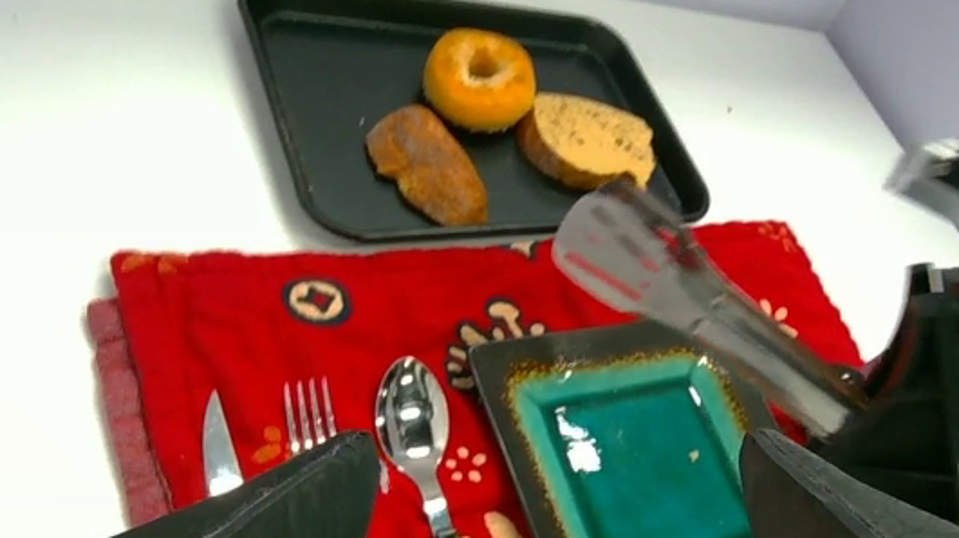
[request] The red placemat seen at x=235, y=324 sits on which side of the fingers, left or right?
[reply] left
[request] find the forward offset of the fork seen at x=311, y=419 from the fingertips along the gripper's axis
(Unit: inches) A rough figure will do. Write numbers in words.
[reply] five inches
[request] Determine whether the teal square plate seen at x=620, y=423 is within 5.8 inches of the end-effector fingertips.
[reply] no
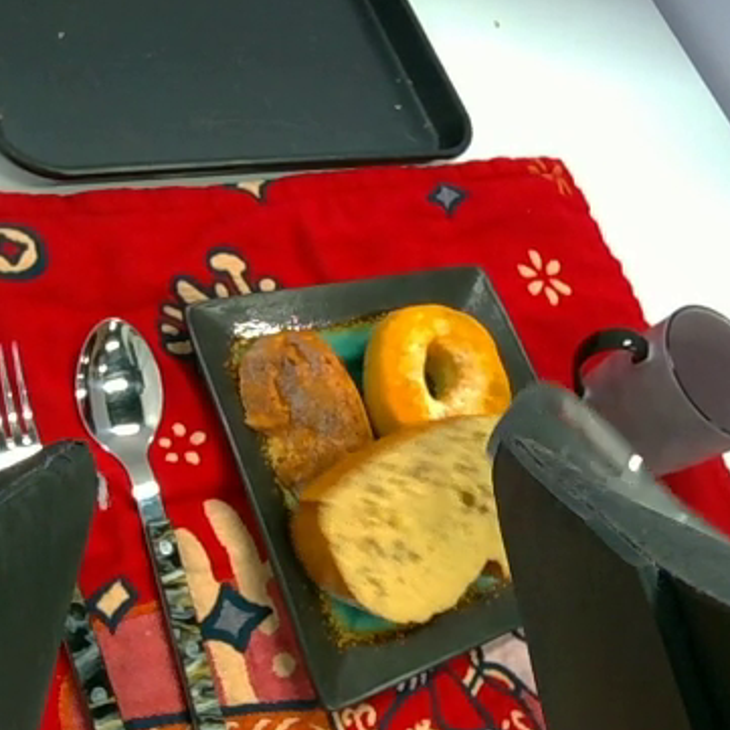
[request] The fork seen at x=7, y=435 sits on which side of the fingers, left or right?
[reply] left
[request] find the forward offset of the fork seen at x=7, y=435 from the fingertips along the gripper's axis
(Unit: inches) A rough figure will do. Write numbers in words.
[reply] four inches
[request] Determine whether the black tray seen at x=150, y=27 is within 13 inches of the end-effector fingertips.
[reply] no
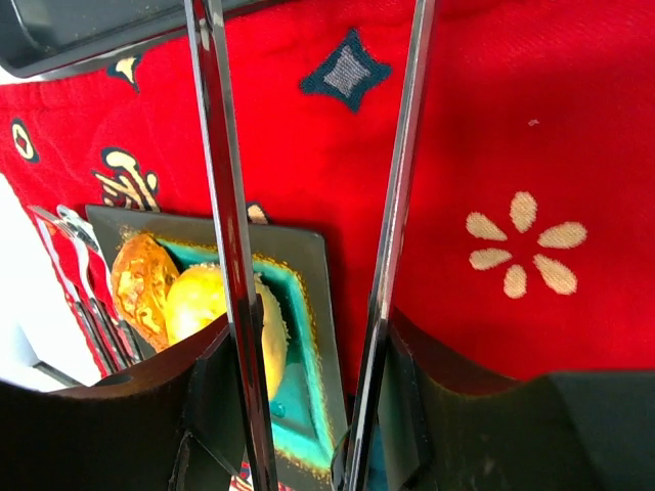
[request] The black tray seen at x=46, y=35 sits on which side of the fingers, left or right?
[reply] left
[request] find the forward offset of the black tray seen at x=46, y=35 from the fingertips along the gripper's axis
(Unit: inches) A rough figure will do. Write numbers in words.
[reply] eight inches
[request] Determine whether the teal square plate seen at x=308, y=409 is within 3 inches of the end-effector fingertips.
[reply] no
